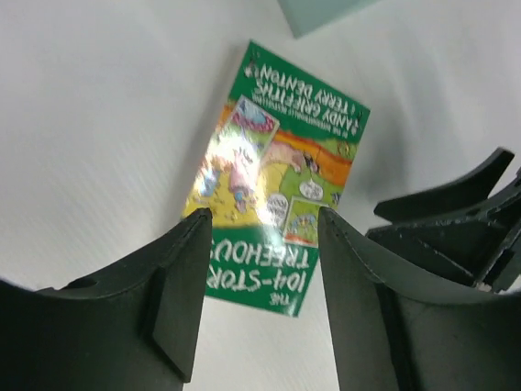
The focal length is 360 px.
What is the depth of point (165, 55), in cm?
27.5
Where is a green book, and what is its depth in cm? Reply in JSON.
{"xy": [284, 143], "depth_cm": 29.4}
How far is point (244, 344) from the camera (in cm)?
31.5
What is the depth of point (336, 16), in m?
0.262
